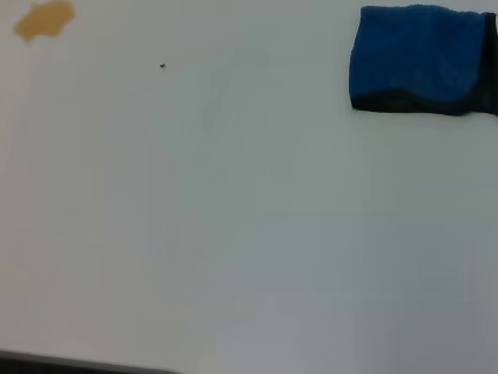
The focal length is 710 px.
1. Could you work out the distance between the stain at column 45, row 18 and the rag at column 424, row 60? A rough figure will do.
328 millimetres
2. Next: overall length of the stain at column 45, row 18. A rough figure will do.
51 millimetres
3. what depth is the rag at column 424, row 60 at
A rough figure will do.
586 millimetres
